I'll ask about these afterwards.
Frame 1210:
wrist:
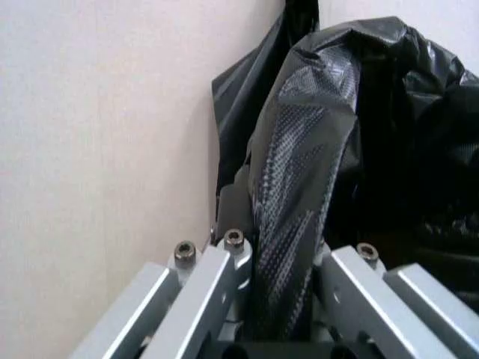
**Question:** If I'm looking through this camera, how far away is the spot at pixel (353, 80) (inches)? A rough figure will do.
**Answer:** The spot at pixel (353, 80) sits about 5 inches away.

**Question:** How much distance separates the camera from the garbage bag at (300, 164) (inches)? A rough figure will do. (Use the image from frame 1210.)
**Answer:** It's 4 inches away.

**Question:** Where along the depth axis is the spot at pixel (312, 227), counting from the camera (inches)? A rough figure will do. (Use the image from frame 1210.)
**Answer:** Maybe 3 inches.

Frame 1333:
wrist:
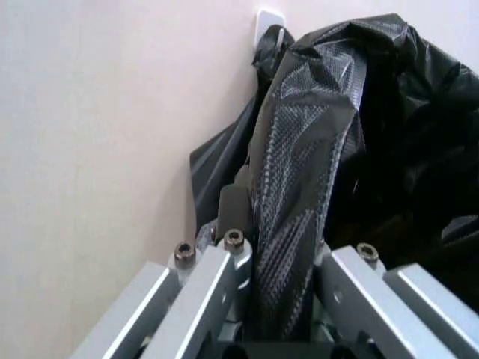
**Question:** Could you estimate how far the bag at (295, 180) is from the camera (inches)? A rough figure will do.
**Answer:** The depth is 4 inches.

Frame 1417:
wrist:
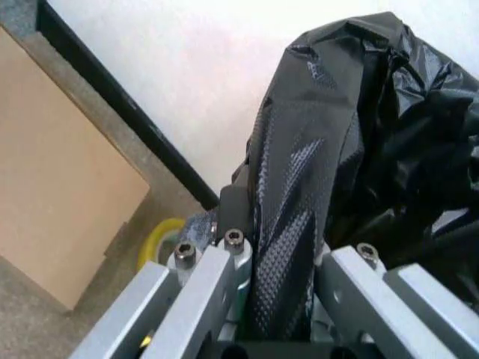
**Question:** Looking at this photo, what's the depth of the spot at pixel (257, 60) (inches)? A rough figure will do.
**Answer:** The spot at pixel (257, 60) sits about 13 inches away.

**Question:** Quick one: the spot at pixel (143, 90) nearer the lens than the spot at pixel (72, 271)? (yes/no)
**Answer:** No

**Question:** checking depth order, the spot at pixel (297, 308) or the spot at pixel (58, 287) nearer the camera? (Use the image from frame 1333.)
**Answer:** Looks like the spot at pixel (297, 308).

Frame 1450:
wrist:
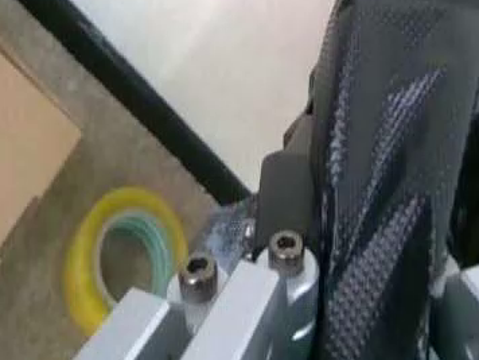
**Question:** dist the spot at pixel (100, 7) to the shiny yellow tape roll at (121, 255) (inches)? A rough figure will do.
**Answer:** 8 inches or so.

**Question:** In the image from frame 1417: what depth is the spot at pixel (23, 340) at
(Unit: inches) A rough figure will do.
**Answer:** Looks like 12 inches.

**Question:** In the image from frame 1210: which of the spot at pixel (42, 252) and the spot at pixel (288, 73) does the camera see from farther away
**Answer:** The spot at pixel (42, 252), I'd say.

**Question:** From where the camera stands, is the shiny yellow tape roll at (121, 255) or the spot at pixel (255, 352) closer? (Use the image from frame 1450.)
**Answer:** The spot at pixel (255, 352) sits closer.

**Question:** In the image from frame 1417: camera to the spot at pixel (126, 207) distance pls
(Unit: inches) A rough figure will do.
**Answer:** The camera is 15 inches from the spot at pixel (126, 207).

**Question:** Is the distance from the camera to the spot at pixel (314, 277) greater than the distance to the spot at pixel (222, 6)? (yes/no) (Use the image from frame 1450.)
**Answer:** No

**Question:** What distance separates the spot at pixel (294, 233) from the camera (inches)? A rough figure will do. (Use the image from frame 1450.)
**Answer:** Looks like 4 inches.

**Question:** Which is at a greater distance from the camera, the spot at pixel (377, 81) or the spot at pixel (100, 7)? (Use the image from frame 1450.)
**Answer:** Probably the spot at pixel (100, 7).

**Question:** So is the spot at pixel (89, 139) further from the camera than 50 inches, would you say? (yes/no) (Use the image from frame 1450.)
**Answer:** No

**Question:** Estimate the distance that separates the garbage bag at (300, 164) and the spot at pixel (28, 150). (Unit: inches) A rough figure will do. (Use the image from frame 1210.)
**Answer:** Roughly 14 inches.

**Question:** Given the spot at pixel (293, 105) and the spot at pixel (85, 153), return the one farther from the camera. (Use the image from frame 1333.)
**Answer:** Looks like the spot at pixel (85, 153).

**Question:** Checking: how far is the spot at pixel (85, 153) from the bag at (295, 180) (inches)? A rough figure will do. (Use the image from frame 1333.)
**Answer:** Straight line: 12 inches.

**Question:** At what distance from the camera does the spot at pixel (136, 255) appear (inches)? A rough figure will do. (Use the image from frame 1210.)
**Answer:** 14 inches from the camera.

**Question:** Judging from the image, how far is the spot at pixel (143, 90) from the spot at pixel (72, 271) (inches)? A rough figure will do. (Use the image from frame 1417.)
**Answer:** Close to 10 inches.

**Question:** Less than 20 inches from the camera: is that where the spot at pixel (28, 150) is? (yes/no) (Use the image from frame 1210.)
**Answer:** Yes

